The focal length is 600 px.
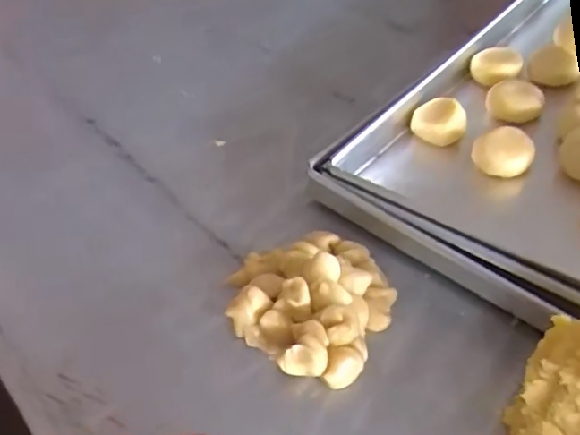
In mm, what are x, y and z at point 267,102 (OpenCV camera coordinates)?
(-20, -100, 524)

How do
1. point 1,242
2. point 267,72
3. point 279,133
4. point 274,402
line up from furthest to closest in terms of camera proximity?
point 267,72, point 279,133, point 1,242, point 274,402

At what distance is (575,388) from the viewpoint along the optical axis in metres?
0.248

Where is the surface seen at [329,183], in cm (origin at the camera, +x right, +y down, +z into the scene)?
(2.7, -2.3, 40.4)

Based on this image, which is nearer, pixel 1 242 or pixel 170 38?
pixel 1 242

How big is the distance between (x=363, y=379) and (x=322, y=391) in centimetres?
2.4

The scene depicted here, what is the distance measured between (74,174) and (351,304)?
0.246 metres

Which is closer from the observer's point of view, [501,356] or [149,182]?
[501,356]

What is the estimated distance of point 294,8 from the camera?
62.3 cm

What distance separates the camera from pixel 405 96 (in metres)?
0.449

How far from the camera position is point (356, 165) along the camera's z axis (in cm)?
42.7

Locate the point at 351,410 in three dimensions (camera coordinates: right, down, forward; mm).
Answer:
(33, 104, 324)

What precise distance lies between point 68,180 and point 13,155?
0.225 feet

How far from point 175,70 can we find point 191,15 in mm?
81

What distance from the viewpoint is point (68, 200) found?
17.56 inches

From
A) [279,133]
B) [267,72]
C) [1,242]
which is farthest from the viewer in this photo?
[267,72]

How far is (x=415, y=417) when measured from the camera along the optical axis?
0.322 meters

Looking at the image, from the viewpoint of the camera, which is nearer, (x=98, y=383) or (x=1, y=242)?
(x=98, y=383)

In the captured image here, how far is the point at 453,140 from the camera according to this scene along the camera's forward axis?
1.441 feet

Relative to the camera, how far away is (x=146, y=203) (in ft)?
1.421

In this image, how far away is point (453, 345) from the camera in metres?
0.353

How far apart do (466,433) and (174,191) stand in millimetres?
253

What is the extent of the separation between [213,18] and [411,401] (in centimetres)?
44.2
